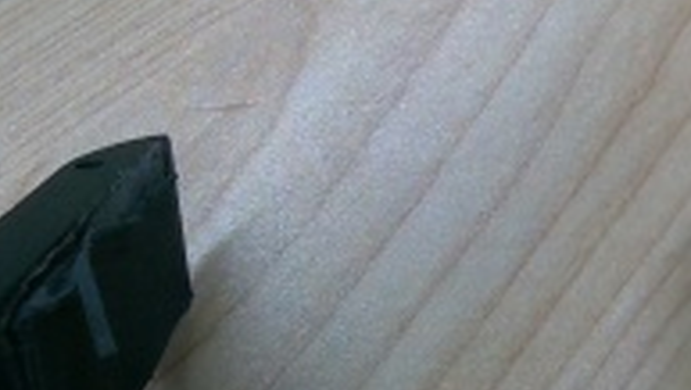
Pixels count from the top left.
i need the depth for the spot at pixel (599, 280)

Approximately 3.9 inches.

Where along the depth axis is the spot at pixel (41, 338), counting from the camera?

I'd say 2.7 inches.

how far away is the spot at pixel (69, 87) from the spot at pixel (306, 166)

About 1.5 inches, straight-line.

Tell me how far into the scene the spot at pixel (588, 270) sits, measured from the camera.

Approximately 4.0 inches.

